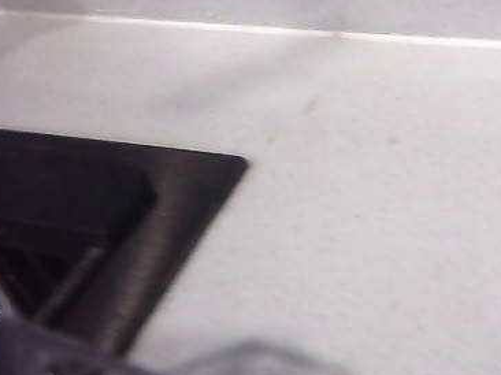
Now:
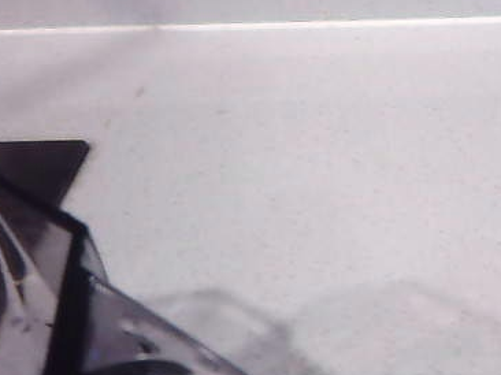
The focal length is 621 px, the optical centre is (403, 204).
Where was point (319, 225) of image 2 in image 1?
[490, 309]
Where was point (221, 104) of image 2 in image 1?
[392, 131]
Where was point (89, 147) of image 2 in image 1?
[247, 165]
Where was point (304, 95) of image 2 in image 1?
[489, 130]
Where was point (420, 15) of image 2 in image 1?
out of view
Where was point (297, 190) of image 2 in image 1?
[467, 256]
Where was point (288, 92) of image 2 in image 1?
[470, 125]
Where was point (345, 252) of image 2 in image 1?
out of view
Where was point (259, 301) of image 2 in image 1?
out of view
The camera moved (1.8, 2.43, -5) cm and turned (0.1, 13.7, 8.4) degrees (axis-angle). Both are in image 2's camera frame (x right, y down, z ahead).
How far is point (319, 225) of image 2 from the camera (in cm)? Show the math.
Same point in image 1: (490, 309)
Lens distortion: small
Without the rotation = (490, 309) rotated by (-0.1, -13.7, -8.4) degrees = (356, 306)
Shift in y = 306 − 225 = 81 px
Pixels from centre = 306 − 204 = 102 px
Depth = (focal length × move down − pixels from centre × move ahead) / shift = (621 × 2.43 − 102 × (-5)) / 81 = (1509.03 − (-510)) / 81 = 2019.03 / 81 = 24.9 cm
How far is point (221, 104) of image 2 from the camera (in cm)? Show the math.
Same point in image 1: (392, 131)
Lens distortion: small
Without the rotation = (392, 131) rotated by (-0.1, -13.7, -8.4) degrees = (229, 143)
Shift in y = 143 − 104 = 39 px
Pixels from centre = 143 − 204 = -61 px
Depth = (focal length × move down − pixels from centre × move ahead) / shift = (621 × 2.43 − (-61) × (-5)) / 39 = (1509.03 − 305) / 39 = 1204.03 / 39 = 30.9 cm
